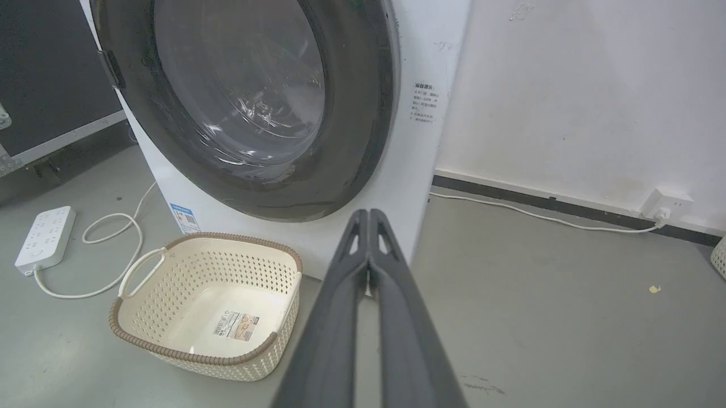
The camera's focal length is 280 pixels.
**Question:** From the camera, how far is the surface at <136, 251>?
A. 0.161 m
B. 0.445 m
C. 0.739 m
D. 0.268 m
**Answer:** C

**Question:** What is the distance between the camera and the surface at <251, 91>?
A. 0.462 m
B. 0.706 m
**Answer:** A

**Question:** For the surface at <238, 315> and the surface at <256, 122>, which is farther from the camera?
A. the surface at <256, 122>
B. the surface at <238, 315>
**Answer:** B

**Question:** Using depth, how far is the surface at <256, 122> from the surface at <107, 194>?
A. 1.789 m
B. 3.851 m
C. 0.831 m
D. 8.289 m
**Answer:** C

